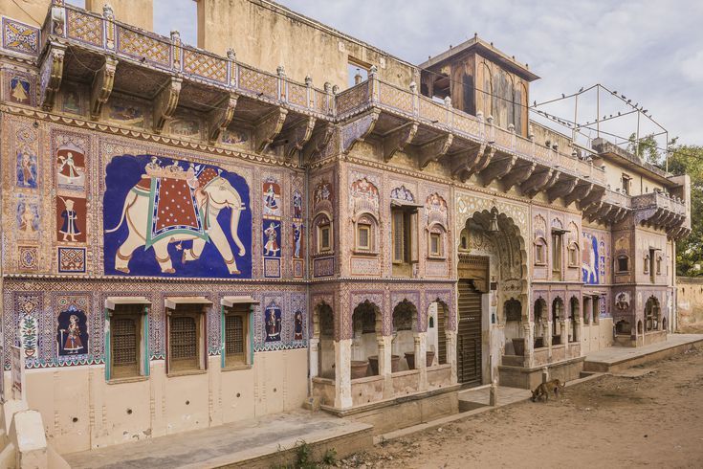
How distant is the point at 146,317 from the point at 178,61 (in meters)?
4.71

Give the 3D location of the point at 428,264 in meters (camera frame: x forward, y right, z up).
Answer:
(13.62, 1.95, -0.77)

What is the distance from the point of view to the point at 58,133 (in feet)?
29.9

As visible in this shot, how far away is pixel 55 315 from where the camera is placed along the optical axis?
8859mm

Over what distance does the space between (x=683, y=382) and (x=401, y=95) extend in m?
14.0

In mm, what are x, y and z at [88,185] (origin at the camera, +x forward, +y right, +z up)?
(9391, -4622, 865)

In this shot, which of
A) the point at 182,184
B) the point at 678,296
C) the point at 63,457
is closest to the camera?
the point at 63,457

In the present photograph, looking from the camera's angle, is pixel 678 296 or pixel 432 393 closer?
pixel 432 393

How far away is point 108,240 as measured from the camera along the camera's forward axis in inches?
377

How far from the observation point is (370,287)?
39.9 feet

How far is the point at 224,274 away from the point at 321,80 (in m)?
5.62

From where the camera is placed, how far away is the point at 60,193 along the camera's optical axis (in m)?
9.11

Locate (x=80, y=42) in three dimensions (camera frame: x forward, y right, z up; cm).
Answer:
(855, -433, 307)

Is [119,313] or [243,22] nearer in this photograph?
[119,313]

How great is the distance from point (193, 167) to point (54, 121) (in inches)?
102

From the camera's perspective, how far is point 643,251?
25.6 meters

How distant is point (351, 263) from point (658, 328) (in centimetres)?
2198

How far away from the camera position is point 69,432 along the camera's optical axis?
8789 mm

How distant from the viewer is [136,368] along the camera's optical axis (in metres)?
9.80

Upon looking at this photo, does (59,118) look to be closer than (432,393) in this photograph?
Yes

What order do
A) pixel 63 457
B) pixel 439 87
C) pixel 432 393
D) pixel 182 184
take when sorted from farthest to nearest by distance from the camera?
pixel 439 87
pixel 432 393
pixel 182 184
pixel 63 457

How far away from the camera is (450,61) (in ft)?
54.5

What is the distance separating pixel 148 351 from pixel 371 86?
22.6 feet
